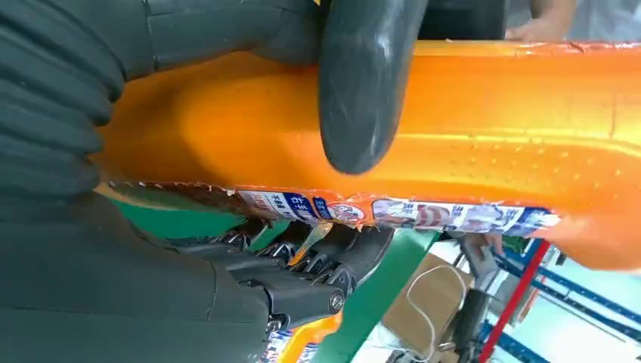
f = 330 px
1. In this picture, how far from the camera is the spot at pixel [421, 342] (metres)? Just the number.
0.721
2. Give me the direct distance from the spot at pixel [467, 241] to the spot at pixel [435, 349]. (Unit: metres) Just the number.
0.300
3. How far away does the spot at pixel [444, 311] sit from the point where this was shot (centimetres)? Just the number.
74.5
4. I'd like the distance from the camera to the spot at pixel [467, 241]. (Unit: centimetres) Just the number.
87.8
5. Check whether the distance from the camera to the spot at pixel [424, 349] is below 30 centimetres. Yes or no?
No.
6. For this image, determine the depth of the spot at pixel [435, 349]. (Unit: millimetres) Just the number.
723
